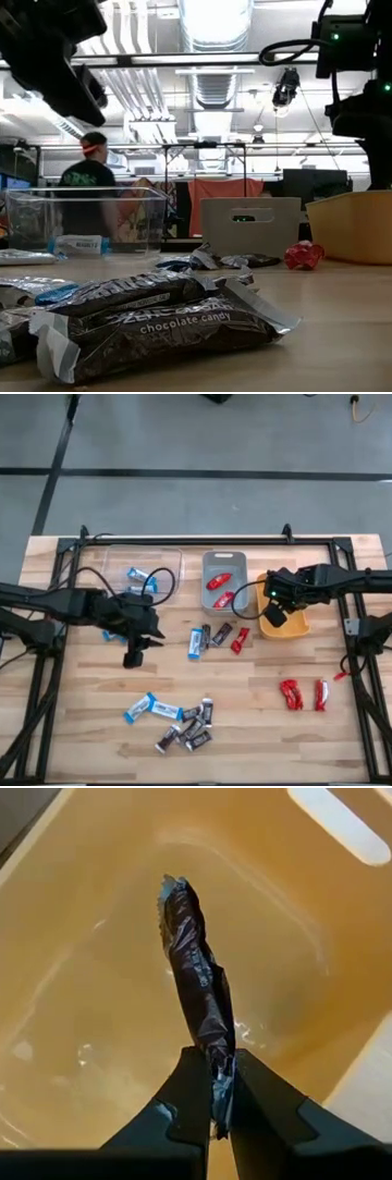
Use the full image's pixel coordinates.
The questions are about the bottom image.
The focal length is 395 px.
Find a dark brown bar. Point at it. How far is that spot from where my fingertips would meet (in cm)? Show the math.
Where the fingertips would meet: at (225, 1070), depth ≈ 10.9 cm
Dark brown bar: at (199, 986), depth ≈ 10.8 cm
Ahead = object depth - fingertip depth = 10.8 - 10.9 = -0.1 cm
Right of the fingertips ≈ -0.7 cm
Down from the fingertips ≈ -2.3 cm
Total distance = sqrt(ahead^2 + right^2 + down^2) = sqrt((-0.1)^2 + (-0.7)^2 + (-2.3)^2) = 2.4 cm
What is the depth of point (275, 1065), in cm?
19.5
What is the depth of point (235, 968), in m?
0.20
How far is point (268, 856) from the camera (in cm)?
17.9
